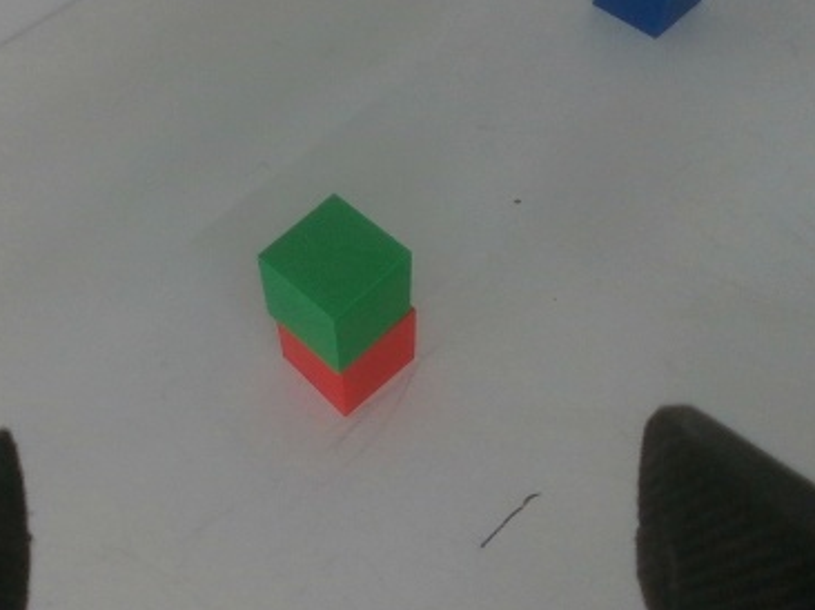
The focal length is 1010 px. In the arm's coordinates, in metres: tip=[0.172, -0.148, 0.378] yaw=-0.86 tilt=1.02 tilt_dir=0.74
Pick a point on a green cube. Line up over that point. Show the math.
Green cube: pixel (335, 268)
Where the gripper would land: below the image
Error right in the image: about -0.007 m
Error up in the image: about 0.217 m
Image right, in the arm's axes = (cos(yaw), sin(yaw)) = (cos(-0.86), sin(-0.86)) = (0.652, -0.758)
Image up, in the arm's axes = (-sin(yaw), cos(yaw)) = (0.758, 0.652)
Move = error right * image right + error up * image up = -0.007 * (0.652, -0.758) + 0.217 * (0.758, 0.652) = (0.160, 0.147) m
Target = tip + move = (0.172, -0.148) + (0.160, 0.147) = (0.332, -0.001) m
Length of the move = sqrt(0.160^2 + 0.147^2) = 0.217 m
Lined up to begin with (within 0.02 m)? 0.217 >= 0.02, so no
